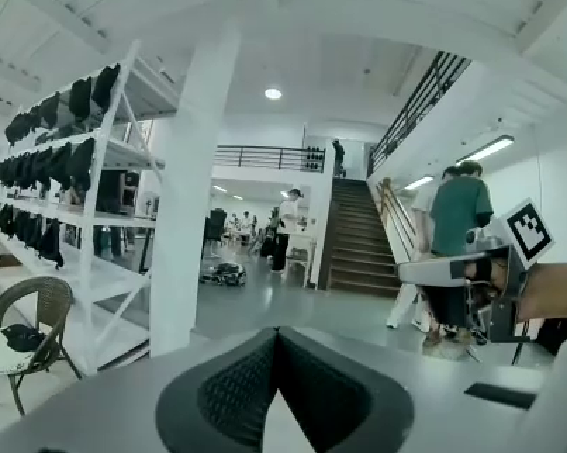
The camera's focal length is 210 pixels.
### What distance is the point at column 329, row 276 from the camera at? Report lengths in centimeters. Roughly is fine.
It's about 304 centimeters away.

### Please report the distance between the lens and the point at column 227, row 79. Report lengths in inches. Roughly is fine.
That's 54 inches.

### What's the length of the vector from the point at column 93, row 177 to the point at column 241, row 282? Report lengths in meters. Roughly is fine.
Looks like 2.12 meters.

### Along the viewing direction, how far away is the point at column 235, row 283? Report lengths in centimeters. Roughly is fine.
It's 259 centimeters away.

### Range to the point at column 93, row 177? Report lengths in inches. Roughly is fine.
I'd say 30 inches.

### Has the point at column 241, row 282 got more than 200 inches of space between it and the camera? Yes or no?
no

